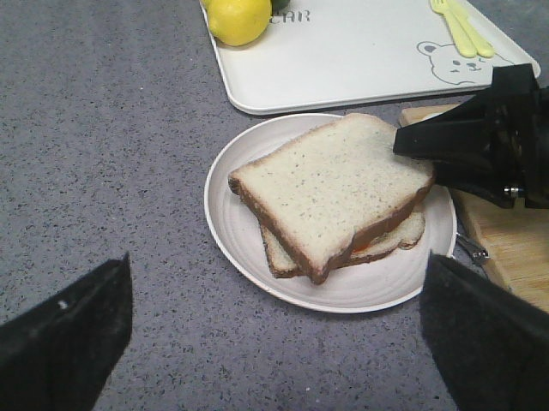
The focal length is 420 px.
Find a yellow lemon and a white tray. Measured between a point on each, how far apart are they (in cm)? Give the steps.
Yellow lemon: pixel (237, 21), depth ~ 47.4 cm
White tray: pixel (336, 51), depth ~ 52.0 cm
Difference across the image ~ 12.0 cm
Depth difference = 52.0 - 47.4 = 4.6 cm
Distance = sqrt(difference across the image**2 + depth difference**2) = sqrt(12.0**2 + 4.6**2) = 12.9 cm
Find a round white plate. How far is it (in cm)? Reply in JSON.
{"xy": [380, 284], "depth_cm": 30.8}
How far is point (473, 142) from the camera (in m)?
0.265
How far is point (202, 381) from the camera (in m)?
0.262
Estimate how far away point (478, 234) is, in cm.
33.2
